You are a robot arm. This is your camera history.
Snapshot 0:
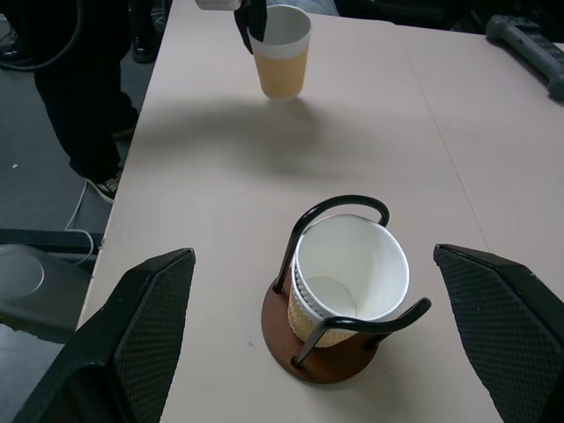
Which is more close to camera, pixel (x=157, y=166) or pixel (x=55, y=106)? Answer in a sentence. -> For pixel (x=157, y=166) versus pixel (x=55, y=106), closer to the camera is pixel (x=157, y=166).
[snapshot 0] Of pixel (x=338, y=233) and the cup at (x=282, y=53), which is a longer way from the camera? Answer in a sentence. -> Of the pair pixel (x=338, y=233) and the cup at (x=282, y=53), the one farther out is the cup at (x=282, y=53).
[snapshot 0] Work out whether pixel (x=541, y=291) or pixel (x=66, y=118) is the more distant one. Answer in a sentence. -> Seen from the camera, of pixel (x=541, y=291) and pixel (x=66, y=118) the further one is pixel (x=66, y=118).
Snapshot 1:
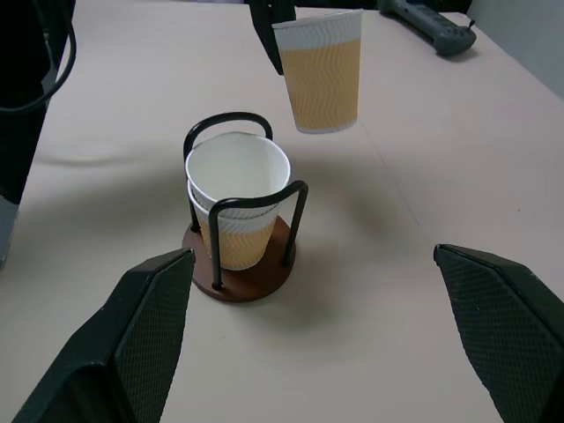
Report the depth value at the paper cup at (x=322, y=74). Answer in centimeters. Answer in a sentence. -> In camera coordinates, the paper cup at (x=322, y=74) has a depth of 25.6 centimetres.
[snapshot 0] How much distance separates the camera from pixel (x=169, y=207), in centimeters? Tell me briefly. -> The camera sees pixel (x=169, y=207) at a depth of 34.9 centimetres.
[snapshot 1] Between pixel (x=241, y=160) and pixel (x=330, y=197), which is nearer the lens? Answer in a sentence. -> Of pixel (x=241, y=160) and pixel (x=330, y=197), the one nearer the lens is pixel (x=241, y=160).
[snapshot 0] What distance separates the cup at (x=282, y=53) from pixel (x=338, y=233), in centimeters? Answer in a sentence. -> The segment joining the cup at (x=282, y=53) and pixel (x=338, y=233) has a length of 24.4 centimetres.
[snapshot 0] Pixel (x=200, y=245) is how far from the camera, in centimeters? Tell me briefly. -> The camera sees pixel (x=200, y=245) at a depth of 33.0 centimetres.
